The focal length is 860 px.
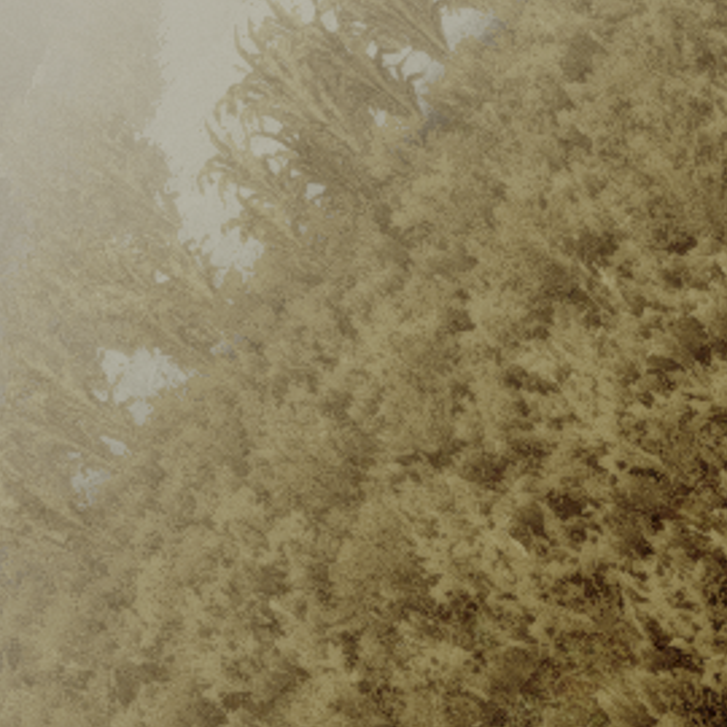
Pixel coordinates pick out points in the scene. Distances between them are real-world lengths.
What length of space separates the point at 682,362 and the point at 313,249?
160 inches

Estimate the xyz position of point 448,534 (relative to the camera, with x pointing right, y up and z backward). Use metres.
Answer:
(0.42, -0.89, -5.10)

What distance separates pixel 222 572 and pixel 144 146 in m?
8.71

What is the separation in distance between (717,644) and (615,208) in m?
2.26

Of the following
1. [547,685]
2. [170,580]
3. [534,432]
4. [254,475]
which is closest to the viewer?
[547,685]

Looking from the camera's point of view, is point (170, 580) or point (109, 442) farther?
point (109, 442)

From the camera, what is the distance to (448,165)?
657 centimetres

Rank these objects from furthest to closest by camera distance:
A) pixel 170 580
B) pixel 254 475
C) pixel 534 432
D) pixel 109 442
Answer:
1. pixel 109 442
2. pixel 254 475
3. pixel 170 580
4. pixel 534 432

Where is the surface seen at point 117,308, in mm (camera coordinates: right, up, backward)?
(-2844, 640, -9620)

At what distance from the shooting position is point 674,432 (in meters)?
4.53

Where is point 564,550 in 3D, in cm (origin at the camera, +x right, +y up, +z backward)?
(94, -87, -470)

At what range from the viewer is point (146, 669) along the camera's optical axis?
7.21 metres

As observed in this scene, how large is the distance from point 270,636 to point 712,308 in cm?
363

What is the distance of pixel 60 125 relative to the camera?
1552 cm

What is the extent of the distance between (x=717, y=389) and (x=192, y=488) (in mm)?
4537

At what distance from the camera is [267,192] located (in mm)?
8543

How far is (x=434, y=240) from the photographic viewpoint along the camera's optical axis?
23.5 feet

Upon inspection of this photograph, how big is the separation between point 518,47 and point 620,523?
3.89m

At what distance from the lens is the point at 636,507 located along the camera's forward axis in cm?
468

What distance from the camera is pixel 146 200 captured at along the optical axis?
11629 millimetres

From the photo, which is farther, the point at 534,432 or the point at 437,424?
the point at 437,424

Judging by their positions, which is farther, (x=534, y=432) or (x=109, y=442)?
(x=109, y=442)

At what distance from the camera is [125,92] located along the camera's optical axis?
16.6 meters
